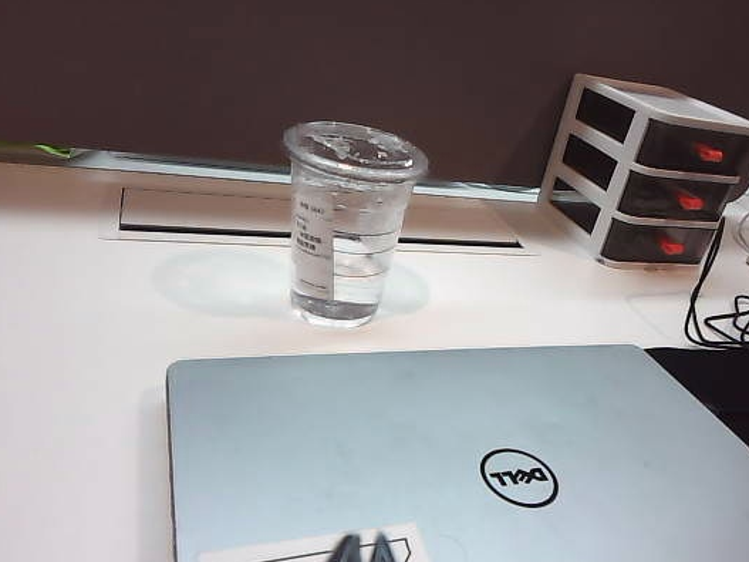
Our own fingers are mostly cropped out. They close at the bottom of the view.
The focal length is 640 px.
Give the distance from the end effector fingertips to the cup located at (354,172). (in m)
The gap is 0.32 m.
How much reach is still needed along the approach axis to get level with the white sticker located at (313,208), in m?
About 0.32 m.
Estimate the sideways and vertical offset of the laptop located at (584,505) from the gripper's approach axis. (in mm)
Move 84 mm to the right and 160 mm down.
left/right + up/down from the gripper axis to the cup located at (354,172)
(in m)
To line the gripper up with the cup located at (354,172) in its own frame, it should move 0.04 m to the left and 0.04 m down.
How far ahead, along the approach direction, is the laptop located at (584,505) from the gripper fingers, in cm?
Still 16 cm.
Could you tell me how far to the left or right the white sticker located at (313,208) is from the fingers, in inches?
Best guess: 3 in to the left.
